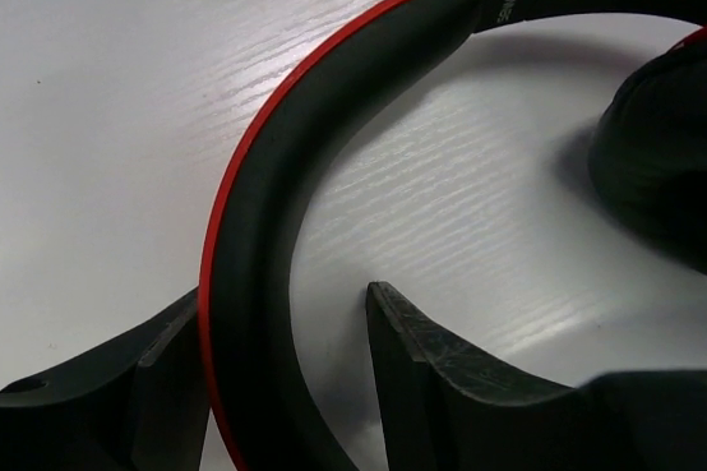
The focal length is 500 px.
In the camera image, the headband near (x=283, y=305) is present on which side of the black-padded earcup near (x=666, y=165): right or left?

Left

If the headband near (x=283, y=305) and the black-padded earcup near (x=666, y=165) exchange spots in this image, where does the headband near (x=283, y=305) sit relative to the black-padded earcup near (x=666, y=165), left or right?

Right

